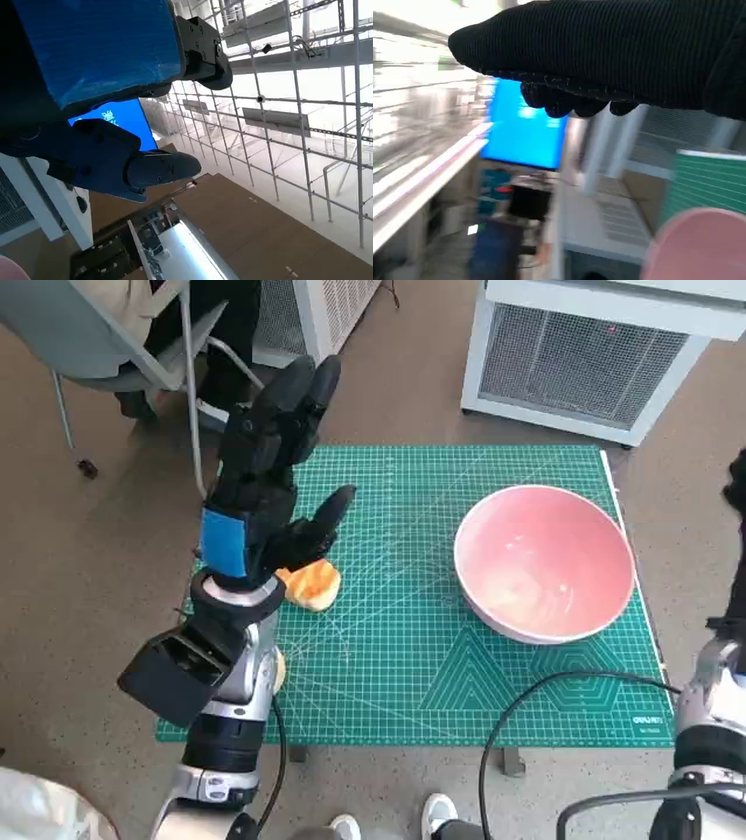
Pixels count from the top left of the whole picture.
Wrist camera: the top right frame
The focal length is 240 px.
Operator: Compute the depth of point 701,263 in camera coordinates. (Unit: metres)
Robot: approximately 0.205m
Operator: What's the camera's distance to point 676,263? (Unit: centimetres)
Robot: approximately 21.2cm
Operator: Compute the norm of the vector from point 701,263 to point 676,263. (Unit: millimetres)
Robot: approximately 20mm
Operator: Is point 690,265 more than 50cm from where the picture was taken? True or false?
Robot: false
